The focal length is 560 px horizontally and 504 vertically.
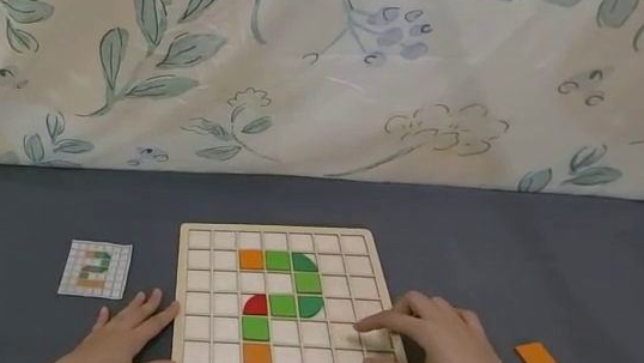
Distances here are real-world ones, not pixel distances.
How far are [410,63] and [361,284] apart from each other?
264mm

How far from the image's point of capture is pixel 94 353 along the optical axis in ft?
1.610

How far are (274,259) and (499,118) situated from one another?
0.986 ft

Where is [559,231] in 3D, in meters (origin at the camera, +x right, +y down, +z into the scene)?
(0.323, 0.070, 0.970)

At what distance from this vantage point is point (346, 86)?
623 millimetres

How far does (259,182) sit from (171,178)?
12.7 cm

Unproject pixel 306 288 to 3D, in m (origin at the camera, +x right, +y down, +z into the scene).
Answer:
(-0.020, 0.126, 0.657)

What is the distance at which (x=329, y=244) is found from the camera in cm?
70.5

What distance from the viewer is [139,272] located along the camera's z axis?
25.06 inches

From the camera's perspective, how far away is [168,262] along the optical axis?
653 mm

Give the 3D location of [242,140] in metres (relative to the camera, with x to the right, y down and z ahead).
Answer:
(-0.090, -0.052, 0.681)

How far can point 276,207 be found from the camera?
81.9 centimetres

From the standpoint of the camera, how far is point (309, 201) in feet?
2.843

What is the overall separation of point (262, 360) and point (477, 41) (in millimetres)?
403

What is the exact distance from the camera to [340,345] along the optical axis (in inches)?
24.44

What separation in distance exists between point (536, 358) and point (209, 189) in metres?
0.400

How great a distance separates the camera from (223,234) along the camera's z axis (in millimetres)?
691

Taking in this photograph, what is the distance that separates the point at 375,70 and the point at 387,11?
0.257 feet
